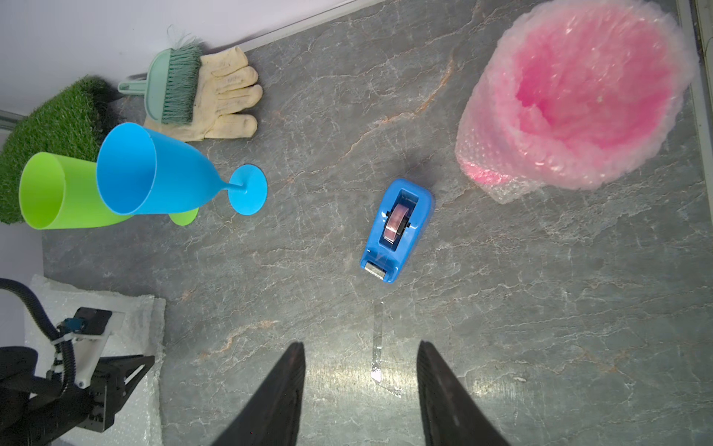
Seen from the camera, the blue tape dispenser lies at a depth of 11.1 inches.
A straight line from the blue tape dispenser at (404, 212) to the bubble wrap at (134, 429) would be 23.4 inches long.
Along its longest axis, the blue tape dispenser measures 4.3 inches.
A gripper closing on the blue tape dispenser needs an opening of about 2.1 inches.
